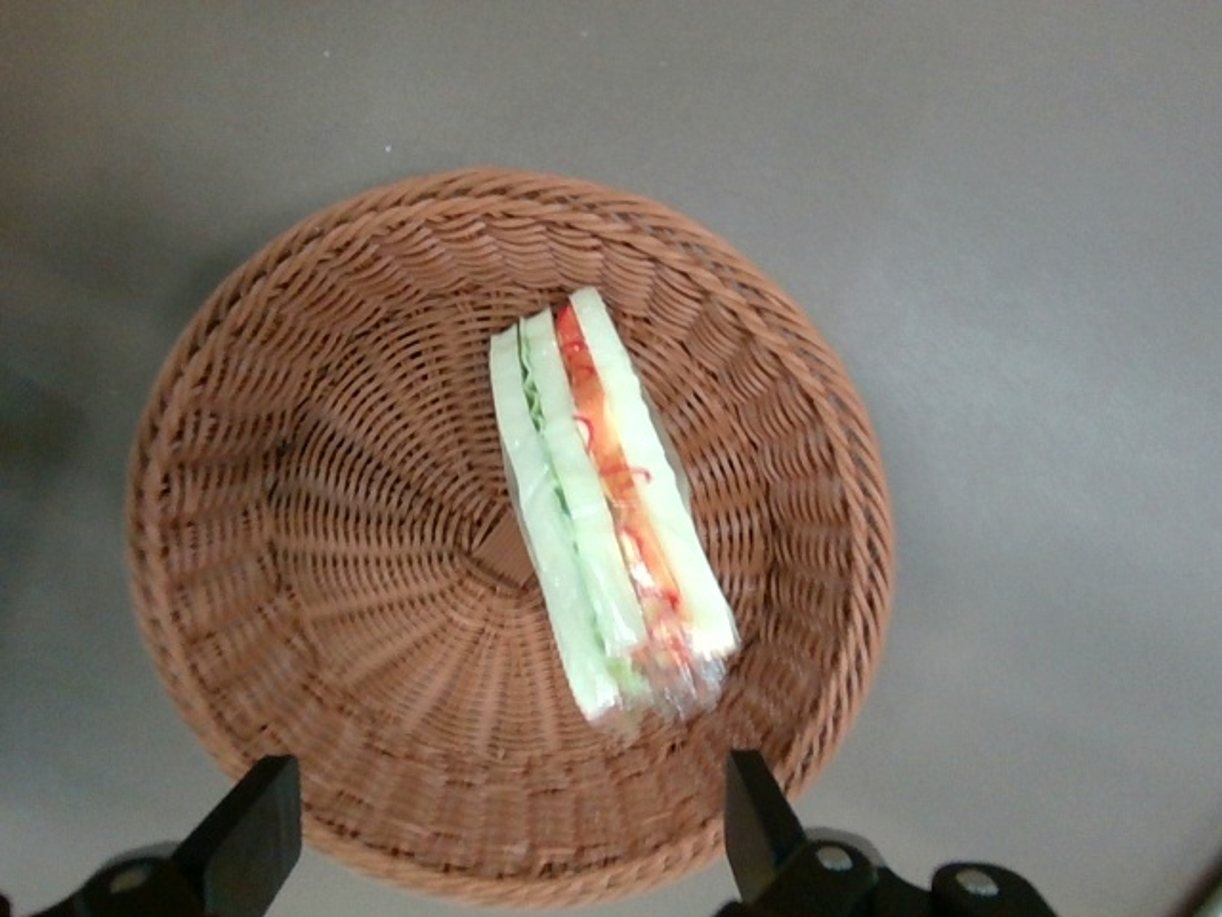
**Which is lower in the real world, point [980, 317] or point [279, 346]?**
point [980, 317]

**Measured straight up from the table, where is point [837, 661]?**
2.2 inches

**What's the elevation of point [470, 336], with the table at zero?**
0.6 inches

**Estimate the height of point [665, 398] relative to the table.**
0.6 inches

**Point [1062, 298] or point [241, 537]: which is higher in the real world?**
point [241, 537]

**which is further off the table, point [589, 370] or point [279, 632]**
point [589, 370]

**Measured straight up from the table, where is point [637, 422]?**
2.9 inches

